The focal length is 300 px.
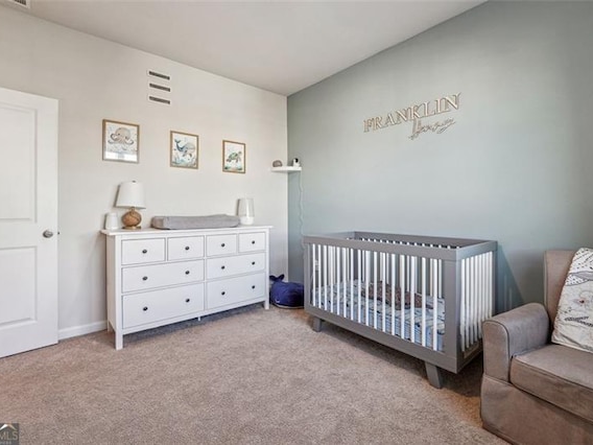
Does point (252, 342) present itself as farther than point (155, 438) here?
Yes

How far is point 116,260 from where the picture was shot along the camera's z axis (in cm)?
223

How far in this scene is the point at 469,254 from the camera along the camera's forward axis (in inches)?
70.9

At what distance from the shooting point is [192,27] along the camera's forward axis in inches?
94.6

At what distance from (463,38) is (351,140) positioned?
3.93 feet

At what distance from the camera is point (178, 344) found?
234cm

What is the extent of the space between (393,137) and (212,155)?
1.85 m

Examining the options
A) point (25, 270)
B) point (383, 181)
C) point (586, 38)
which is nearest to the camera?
point (586, 38)

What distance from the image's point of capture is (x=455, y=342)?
66.5 inches

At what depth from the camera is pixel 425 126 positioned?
8.23ft

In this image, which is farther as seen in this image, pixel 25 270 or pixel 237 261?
pixel 237 261

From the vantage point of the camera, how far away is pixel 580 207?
183cm

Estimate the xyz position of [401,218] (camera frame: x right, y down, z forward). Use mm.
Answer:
(935, -33, 2733)

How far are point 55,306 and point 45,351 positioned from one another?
0.32 m

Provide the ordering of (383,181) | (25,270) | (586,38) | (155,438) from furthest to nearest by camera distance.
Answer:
(383,181), (25,270), (586,38), (155,438)

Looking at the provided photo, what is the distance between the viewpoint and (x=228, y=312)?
120 inches

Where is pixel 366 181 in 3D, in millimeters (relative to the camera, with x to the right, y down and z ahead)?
(689, -405, 2992)

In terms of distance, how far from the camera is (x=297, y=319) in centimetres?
292

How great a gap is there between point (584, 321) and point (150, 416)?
2.17m

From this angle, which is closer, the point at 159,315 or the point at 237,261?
the point at 159,315

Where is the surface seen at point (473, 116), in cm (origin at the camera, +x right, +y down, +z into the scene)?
(129, -77, 224)

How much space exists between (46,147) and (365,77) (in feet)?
9.14

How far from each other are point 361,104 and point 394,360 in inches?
90.3
